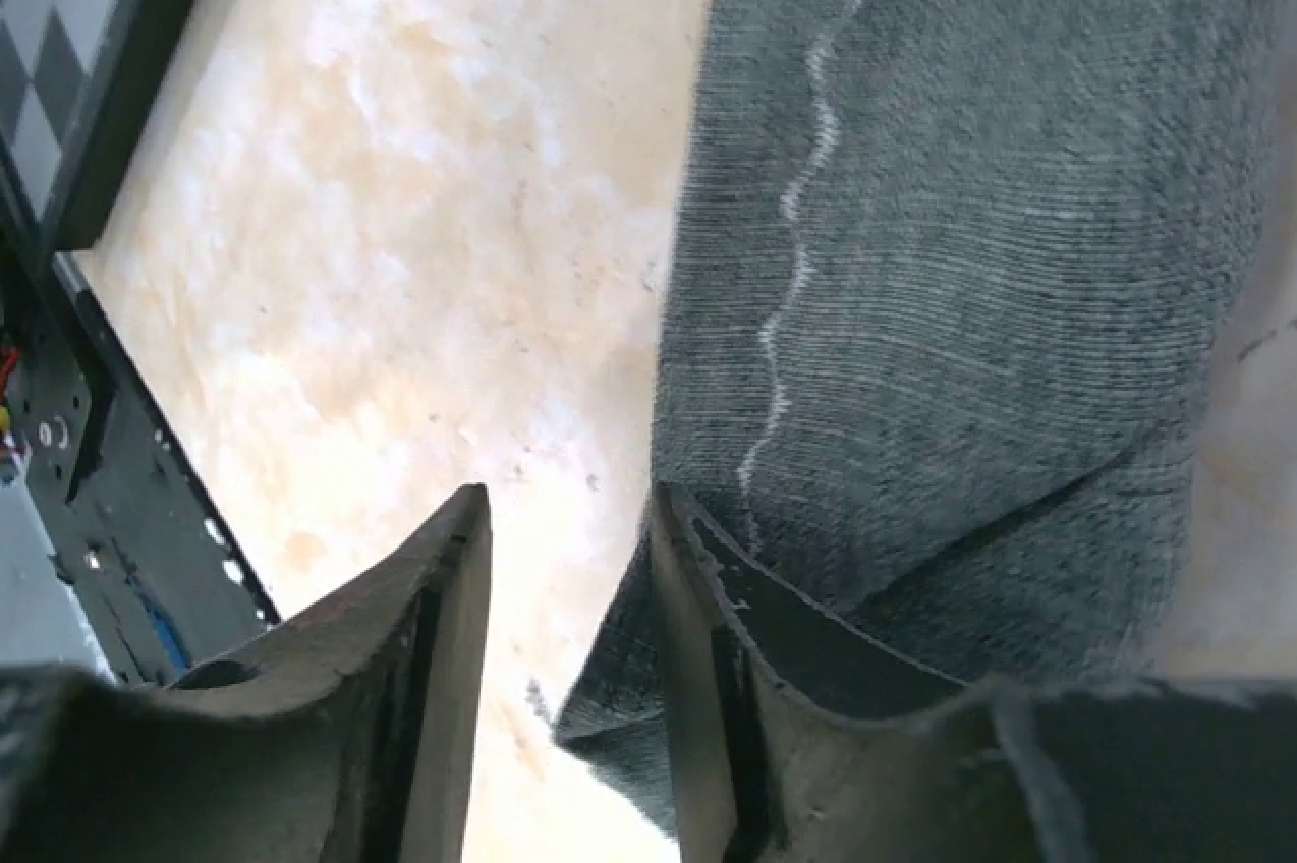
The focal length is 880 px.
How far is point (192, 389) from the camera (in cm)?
30.5
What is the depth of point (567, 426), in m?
0.194
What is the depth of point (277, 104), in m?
0.252
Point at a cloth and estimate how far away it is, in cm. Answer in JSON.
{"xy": [980, 169], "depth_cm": 12.1}
